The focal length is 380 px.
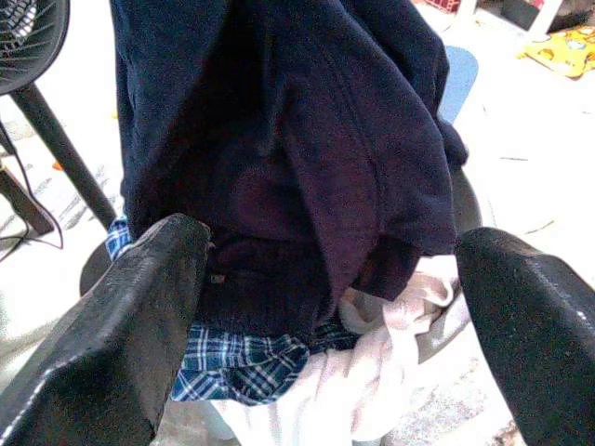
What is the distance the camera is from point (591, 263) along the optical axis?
96.7 cm

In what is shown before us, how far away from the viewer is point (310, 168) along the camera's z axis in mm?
168

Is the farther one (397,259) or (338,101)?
(397,259)

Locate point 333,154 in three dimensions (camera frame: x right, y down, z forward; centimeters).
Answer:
(1.5, -3.0, 16.5)

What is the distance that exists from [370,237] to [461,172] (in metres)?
0.222

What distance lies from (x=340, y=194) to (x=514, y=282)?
10.6cm

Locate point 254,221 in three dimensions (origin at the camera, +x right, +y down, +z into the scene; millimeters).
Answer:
(-23, 0, 197)

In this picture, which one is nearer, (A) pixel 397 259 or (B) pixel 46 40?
(A) pixel 397 259

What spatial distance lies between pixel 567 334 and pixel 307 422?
0.691ft

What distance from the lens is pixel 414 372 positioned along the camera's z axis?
23.9cm

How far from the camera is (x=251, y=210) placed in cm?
19.4

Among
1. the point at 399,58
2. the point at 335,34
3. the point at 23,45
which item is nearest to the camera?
the point at 335,34

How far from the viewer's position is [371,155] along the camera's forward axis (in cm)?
16.3

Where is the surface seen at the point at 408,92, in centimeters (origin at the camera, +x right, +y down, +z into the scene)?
(4.5, -5.4, 15.3)

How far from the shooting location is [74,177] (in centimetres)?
67.2

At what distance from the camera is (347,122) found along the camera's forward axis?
0.154 metres

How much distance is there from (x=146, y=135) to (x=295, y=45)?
0.070 m

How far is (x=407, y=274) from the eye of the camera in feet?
0.737

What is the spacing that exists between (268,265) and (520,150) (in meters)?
1.282

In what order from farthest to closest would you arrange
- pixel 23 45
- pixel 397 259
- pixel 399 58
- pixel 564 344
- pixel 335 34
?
1. pixel 23 45
2. pixel 397 259
3. pixel 399 58
4. pixel 335 34
5. pixel 564 344

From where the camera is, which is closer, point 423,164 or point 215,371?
point 423,164

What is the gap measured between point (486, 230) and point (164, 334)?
0.254 ft

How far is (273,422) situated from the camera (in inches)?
9.67
